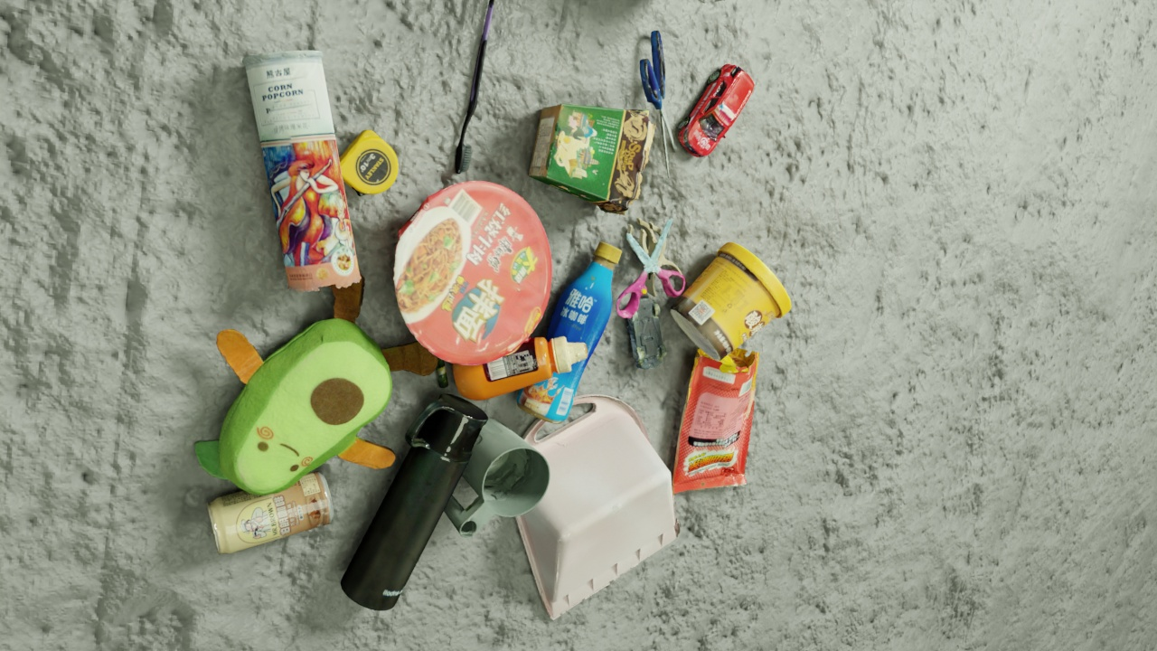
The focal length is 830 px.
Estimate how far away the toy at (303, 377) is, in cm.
83.8
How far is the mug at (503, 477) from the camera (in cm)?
95.0
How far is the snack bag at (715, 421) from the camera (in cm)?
113.5
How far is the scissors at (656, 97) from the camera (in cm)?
95.1
